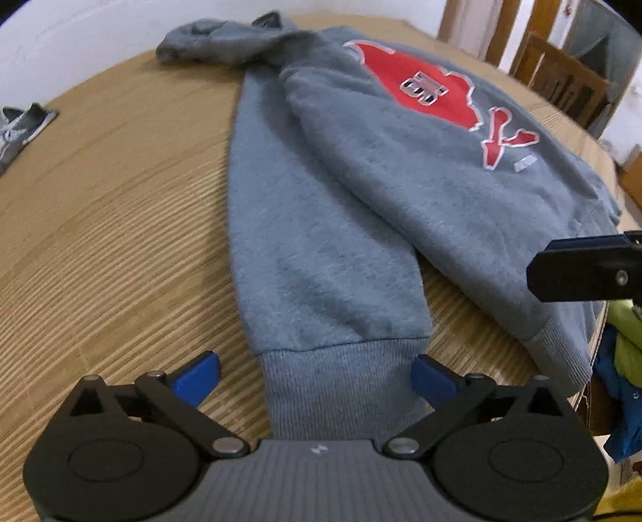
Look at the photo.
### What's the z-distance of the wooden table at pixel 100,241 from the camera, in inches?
7.2 in.

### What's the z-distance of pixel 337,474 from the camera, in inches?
1.9 in.

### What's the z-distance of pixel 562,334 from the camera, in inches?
5.2 in.

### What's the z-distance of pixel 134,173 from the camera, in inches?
8.5 in.

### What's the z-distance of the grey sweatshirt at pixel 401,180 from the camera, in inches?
7.3 in.

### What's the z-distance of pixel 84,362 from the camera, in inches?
5.6 in.

